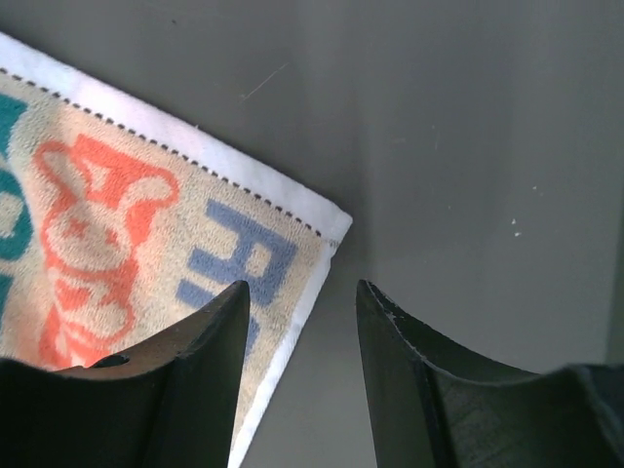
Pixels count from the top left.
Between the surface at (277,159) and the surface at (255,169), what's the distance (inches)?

0.4 inches

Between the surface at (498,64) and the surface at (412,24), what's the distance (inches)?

1.4 inches

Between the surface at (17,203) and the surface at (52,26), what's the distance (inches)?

2.9 inches

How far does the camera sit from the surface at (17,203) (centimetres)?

15.9 centimetres

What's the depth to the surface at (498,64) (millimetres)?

141 millimetres

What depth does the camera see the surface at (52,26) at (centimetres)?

15.3 centimetres

